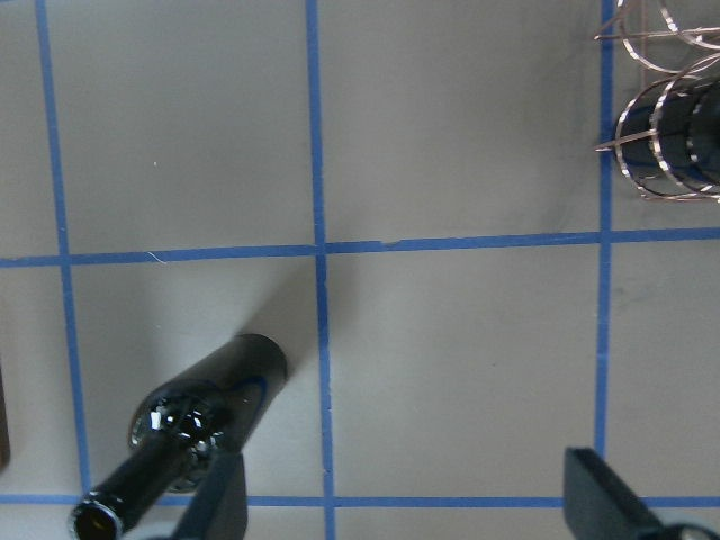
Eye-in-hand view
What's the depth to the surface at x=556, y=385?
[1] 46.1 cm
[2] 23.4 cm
1

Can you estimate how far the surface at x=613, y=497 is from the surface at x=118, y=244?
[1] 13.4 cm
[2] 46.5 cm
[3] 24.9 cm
2

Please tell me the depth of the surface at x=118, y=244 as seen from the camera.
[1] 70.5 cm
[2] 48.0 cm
2

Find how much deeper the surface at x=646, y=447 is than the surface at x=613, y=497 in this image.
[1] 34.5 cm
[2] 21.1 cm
1

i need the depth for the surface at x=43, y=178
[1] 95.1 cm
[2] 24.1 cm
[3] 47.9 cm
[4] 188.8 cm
3

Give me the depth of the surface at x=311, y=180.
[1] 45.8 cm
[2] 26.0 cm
1

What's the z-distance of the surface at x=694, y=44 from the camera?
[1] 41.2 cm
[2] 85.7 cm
1

